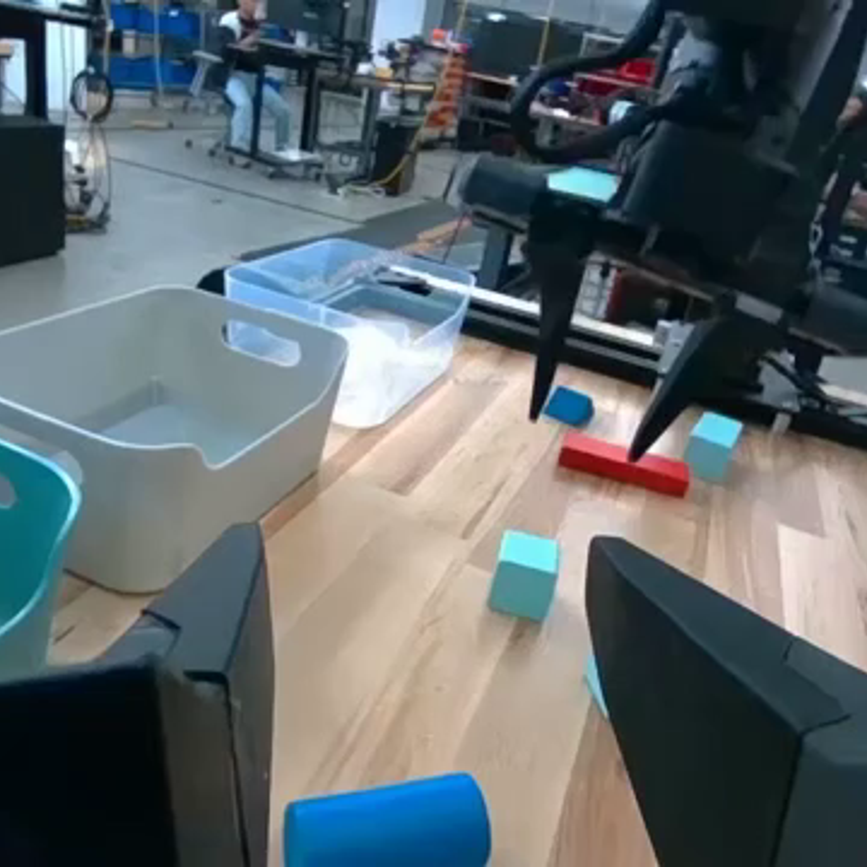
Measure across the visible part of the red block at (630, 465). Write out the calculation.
Real span ≈ 8.5 cm
Edge pixels: (563, 448), (686, 480)
Span in pixels = √((686 − 563)² + (480 − 448)²) = 127 px
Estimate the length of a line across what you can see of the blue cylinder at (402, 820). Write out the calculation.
Real span ≈ 6.3 cm
Edge pixels: (285, 820), (487, 820)
Span in pixels = 487 − 285 = 202 px
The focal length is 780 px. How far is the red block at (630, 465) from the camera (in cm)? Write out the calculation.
Distance = focal length × real span / span in pixels = 780 × 8.5 / 127 = 52.2 cm
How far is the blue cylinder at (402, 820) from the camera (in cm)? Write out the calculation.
Distance = focal length × real span / span in pixels = 780 × 6.3 / 202 = 24.3 cm
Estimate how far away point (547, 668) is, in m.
0.353
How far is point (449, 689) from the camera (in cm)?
33.0
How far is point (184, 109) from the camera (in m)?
4.899
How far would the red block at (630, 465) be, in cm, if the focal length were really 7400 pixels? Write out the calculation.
Distance = focal length × real span / span in pixels = 7400 × 8.5 / 127 = 495.3 cm
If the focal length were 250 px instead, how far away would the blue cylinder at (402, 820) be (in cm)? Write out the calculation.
Distance = focal length × real span / span in pixels = 250 × 6.3 / 202 = 7.8 cm
